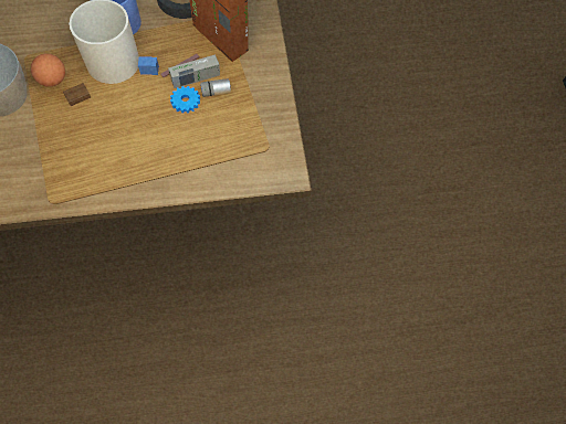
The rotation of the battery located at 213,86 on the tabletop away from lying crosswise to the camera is 12 degrees.
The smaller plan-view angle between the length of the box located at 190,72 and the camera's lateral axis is 22 degrees.
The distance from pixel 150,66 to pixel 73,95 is 142 mm.
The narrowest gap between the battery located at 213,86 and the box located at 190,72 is 14 mm.
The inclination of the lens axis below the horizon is 66 degrees.
